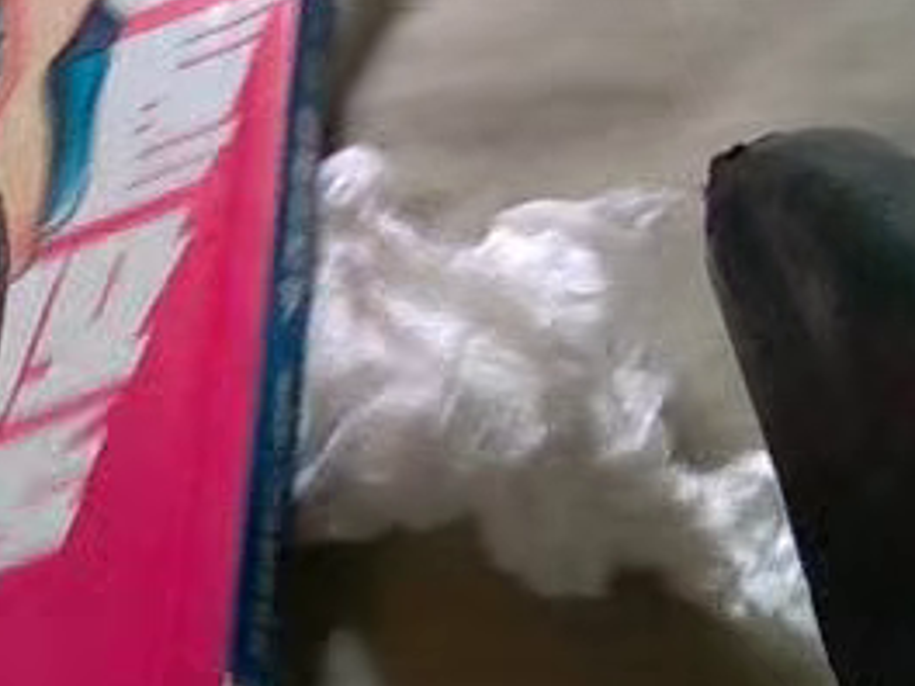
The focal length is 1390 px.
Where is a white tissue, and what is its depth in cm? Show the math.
Position in the image: (493, 382)
Edge pixels: (541, 590), (595, 198)
Size in the image = sqrt((595 - 541)^2 + (590 - 198)^2) = 396 px
True size: about 4.7 cm
Depth = focal length * true size / size in the image = 1390 * 4.7 / 396 = 16.5 cm
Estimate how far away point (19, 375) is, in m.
0.17
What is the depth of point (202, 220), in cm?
17.4
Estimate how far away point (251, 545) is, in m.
0.15
